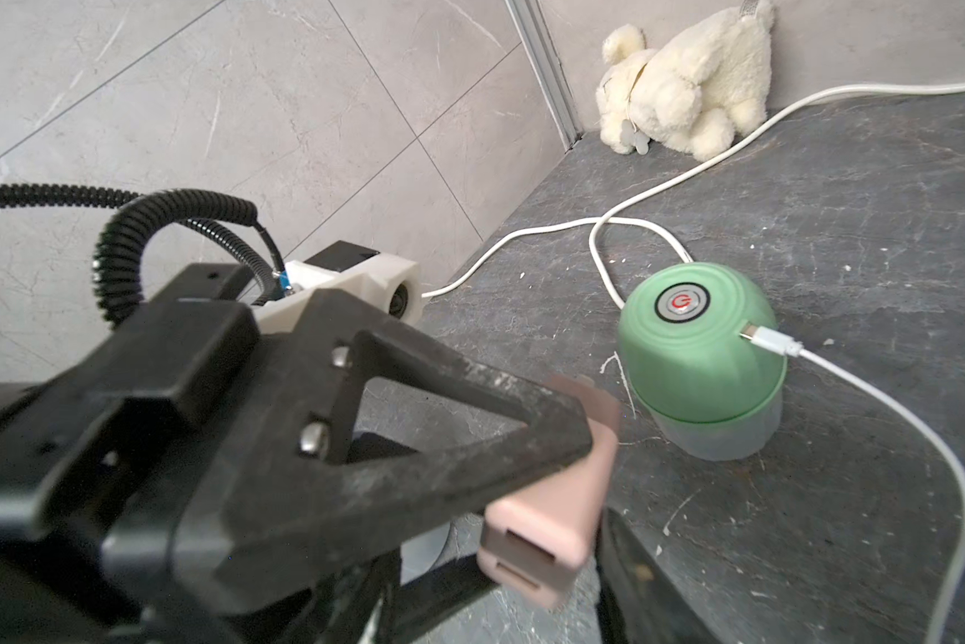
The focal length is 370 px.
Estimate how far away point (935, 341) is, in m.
0.233
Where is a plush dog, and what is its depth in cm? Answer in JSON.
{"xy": [685, 94], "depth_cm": 40.8}
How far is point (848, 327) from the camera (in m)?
0.263
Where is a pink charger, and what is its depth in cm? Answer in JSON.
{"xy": [541, 524], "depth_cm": 8.3}
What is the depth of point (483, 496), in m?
0.081
